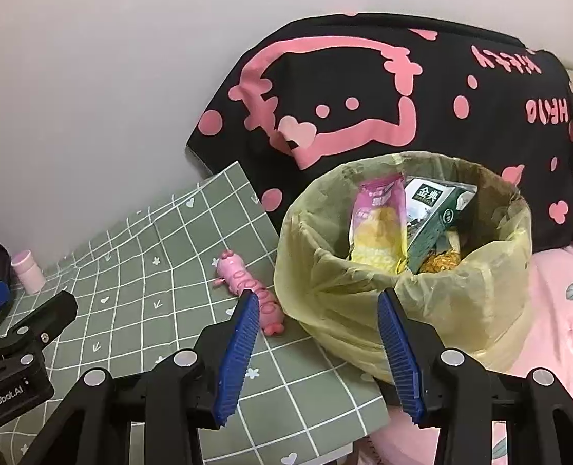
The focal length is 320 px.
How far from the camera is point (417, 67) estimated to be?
1.415 feet

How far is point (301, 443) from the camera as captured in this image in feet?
0.77

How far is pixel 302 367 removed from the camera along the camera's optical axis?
0.29 meters

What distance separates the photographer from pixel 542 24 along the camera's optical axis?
0.60m

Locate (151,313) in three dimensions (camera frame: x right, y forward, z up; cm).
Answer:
(-17.7, 38.1, -10.6)

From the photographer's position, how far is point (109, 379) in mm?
70

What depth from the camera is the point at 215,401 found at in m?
0.07

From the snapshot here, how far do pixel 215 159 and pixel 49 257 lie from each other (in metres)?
0.39

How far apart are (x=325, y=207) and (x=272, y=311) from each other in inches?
4.94

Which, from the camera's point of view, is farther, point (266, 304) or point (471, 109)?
point (471, 109)

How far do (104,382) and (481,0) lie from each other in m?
0.93

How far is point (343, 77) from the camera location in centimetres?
42.1

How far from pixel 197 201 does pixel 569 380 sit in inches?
25.56

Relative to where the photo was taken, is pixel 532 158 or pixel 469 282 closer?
pixel 469 282

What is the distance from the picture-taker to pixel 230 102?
463 millimetres

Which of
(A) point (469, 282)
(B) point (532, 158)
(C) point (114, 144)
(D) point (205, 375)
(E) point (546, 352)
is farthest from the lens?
(B) point (532, 158)

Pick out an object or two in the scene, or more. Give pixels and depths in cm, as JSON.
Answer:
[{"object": "green carton", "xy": [436, 212], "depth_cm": 28.9}, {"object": "green checked tablecloth", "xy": [153, 284], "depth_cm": 43.3}, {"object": "yellow-green bag", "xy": [413, 284], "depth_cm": 19.7}]

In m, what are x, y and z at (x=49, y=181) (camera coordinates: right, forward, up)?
(-0.424, 0.443, 0.083)
